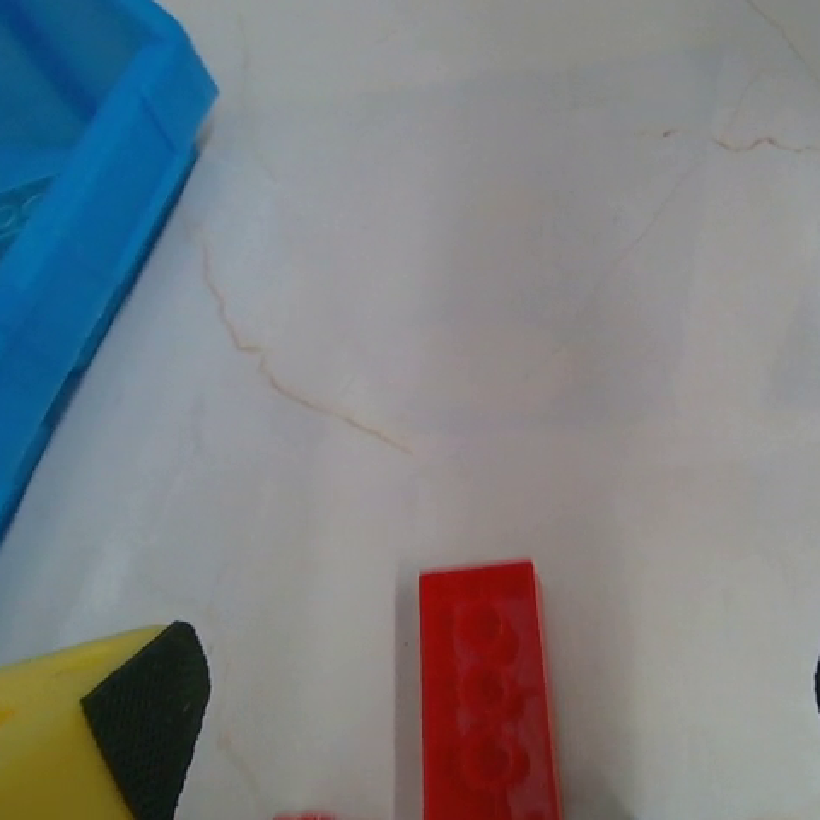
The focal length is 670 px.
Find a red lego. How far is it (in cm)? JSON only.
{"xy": [487, 742], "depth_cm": 16.3}
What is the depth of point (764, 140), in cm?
27.2
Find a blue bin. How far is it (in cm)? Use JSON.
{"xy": [81, 98], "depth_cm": 30.7}
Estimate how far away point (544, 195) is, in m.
0.276
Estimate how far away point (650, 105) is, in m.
0.292
